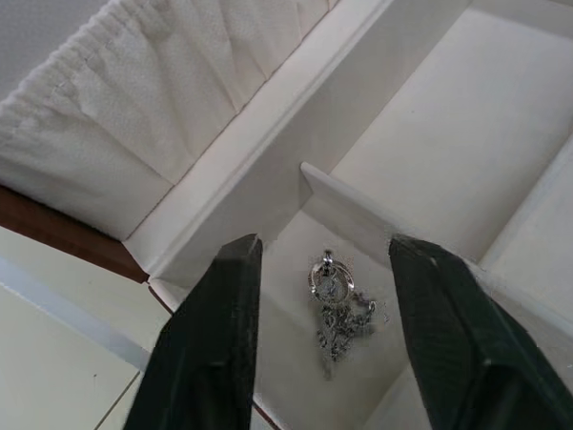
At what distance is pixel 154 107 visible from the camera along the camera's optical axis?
0.12 metres

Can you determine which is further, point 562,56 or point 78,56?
point 562,56

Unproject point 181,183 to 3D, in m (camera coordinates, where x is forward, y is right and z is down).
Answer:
(0.142, -0.040, -0.012)

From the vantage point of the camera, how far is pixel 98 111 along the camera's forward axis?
11.3cm

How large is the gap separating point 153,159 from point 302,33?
7.7 centimetres

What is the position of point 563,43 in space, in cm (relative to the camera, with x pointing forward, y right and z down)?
(16.2, 12.4, -7.7)

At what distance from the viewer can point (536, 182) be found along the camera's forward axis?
5.83 inches

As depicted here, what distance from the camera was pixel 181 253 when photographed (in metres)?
0.13

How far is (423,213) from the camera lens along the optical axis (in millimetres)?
161

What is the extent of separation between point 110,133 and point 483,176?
5.74 inches

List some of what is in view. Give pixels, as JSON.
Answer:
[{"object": "silver chain", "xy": [337, 303]}]

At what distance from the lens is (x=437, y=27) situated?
0.17 meters

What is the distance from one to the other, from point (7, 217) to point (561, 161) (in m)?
0.19

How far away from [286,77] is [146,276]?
9.1cm

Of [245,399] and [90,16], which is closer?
[245,399]

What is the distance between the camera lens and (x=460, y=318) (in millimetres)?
63

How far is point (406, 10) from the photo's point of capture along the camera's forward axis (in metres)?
0.15

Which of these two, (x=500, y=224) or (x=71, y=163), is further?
(x=500, y=224)
